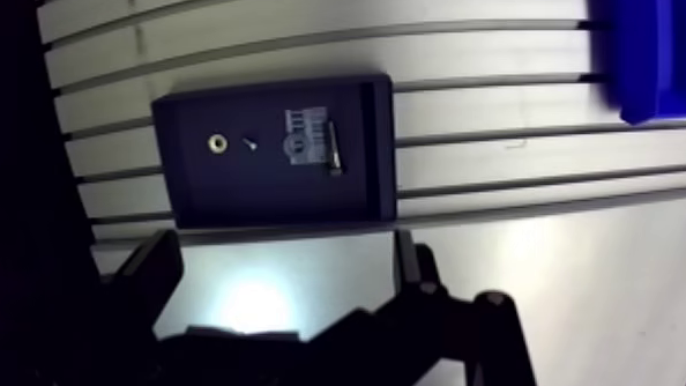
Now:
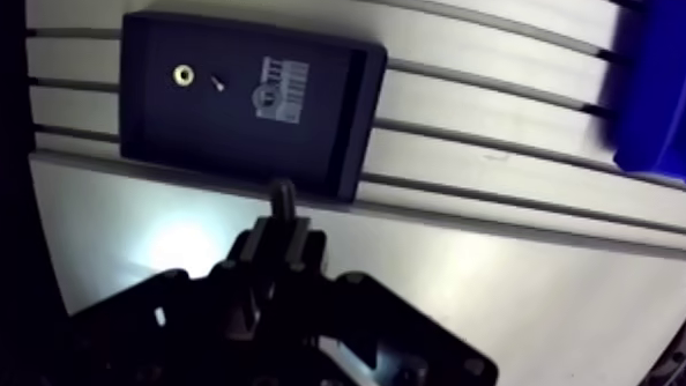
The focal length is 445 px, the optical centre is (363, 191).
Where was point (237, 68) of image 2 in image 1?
[263, 126]
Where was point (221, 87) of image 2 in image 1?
[253, 146]
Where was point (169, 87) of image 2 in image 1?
[207, 157]
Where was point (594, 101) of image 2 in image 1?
[587, 69]
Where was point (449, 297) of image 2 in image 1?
[508, 287]
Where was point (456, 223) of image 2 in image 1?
[495, 216]
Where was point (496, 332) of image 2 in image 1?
[560, 309]
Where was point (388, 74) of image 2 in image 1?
[397, 97]
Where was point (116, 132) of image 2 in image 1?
[168, 208]
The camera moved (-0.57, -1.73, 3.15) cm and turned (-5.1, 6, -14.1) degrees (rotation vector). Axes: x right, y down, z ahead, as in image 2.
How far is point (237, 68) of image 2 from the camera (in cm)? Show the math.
Same point in image 1: (263, 126)
Lens distortion: too large to triangulate
Depth by eye ≈ 33.2 cm
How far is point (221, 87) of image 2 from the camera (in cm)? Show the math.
Same point in image 1: (253, 146)
Lens distortion: too large to triangulate
Depth by eye ≈ 33.2 cm
